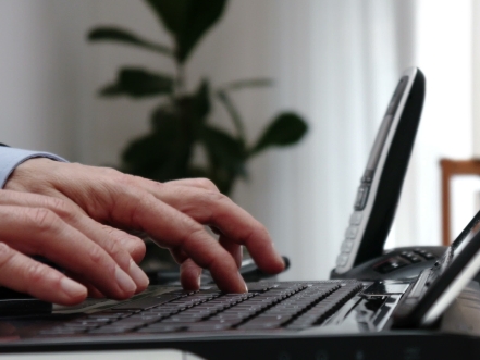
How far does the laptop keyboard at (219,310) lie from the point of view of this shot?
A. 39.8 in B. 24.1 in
B
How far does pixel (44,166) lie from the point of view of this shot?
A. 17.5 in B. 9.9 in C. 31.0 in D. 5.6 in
C
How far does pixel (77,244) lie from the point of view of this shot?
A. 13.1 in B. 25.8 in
B
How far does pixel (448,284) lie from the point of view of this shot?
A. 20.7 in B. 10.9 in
A
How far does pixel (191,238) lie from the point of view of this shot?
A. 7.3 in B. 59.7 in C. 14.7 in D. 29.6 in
D
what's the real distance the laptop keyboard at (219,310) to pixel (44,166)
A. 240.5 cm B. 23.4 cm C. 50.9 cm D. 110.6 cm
B
